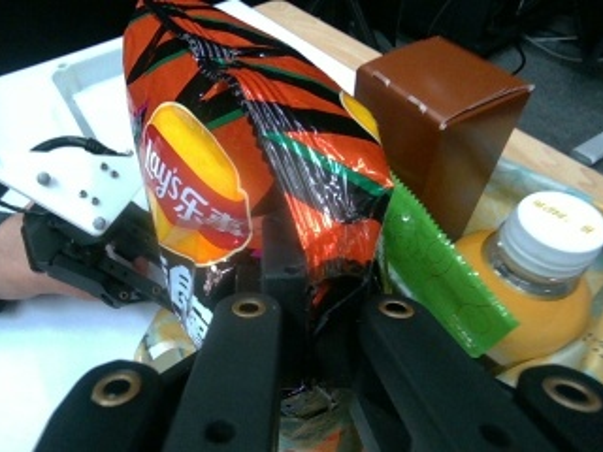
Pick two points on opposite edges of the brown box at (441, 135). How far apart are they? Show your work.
Physical span: about 7.6 cm
Edge pixels: (357, 93), (496, 163)
Span in pixels = sqrt((496 - 357)^2 + (163 - 93)^2) = 156 px
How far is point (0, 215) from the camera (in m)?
0.307
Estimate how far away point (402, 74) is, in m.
0.181
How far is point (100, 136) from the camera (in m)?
0.474
